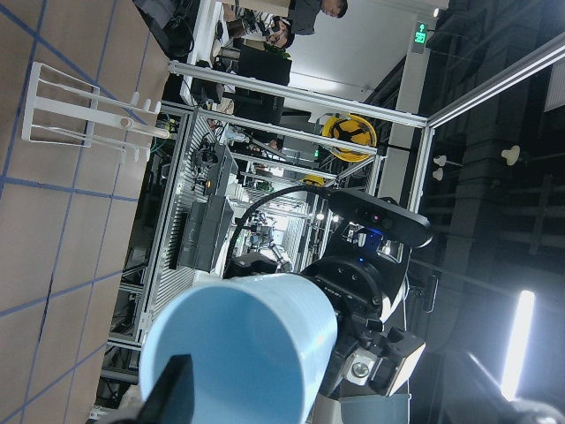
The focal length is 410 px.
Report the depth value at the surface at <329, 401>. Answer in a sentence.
The z-distance from the camera to the surface at <329, 401> is 38.5 cm.
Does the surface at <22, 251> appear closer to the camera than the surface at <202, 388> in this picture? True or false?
False.
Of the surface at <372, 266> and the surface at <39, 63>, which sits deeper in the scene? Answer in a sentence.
Between the surface at <372, 266> and the surface at <39, 63>, the more distant from the lens is the surface at <39, 63>.
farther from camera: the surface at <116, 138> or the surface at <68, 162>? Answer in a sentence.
Between the surface at <116, 138> and the surface at <68, 162>, the one lying at greater depth is the surface at <116, 138>.
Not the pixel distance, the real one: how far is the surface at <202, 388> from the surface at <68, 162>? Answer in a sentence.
In the real scene, the surface at <202, 388> and the surface at <68, 162> are separated by 83.7 cm, point to point.
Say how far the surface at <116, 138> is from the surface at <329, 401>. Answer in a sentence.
The distance separating the surface at <116, 138> and the surface at <329, 401> is roughly 92.4 cm.
